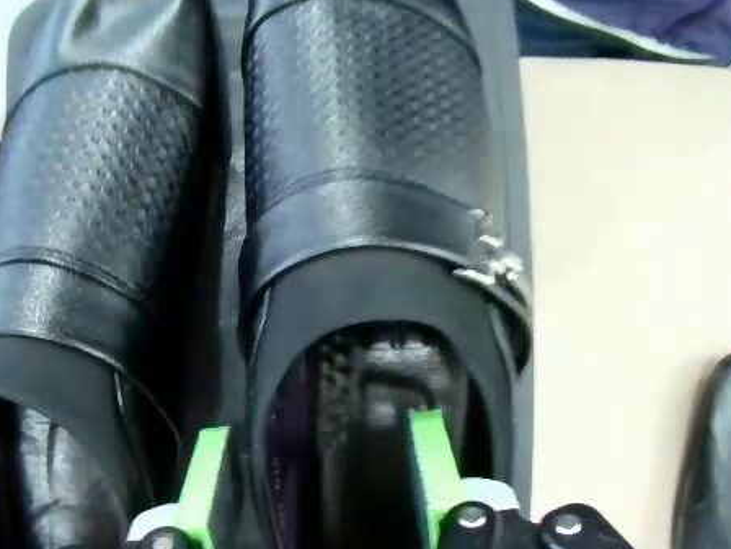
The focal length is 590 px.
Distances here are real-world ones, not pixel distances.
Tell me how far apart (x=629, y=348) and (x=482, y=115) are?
0.661 ft

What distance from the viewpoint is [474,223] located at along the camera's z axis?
0.154m

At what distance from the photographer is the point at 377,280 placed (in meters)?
0.125

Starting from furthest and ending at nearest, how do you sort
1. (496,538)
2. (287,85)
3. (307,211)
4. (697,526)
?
(697,526) > (287,85) > (307,211) > (496,538)

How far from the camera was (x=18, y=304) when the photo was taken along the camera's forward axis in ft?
0.422

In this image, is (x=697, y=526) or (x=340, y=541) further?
(x=697, y=526)

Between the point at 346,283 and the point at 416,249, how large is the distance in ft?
0.076

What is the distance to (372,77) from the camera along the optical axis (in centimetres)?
16.4

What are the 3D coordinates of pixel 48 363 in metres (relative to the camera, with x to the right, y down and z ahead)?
(-0.073, 0.021, 0.123)

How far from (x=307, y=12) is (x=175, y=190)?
69 mm

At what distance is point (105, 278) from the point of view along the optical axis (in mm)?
144

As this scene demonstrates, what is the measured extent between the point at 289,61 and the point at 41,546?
6.97 inches

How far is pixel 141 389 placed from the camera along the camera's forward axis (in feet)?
0.467

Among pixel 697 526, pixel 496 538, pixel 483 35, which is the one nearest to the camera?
pixel 496 538

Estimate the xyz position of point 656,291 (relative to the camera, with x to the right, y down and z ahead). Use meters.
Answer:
(0.174, 0.009, 0.326)

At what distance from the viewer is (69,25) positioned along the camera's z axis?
6.96 inches

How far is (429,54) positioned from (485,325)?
0.089 metres

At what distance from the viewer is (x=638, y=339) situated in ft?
1.049

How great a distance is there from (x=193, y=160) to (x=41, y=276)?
0.210 feet

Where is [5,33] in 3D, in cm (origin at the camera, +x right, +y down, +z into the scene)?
(-97.2, -67.2, 132.1)

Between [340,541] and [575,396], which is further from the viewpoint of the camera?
[575,396]

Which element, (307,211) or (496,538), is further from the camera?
(307,211)

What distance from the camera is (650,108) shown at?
13.68 inches
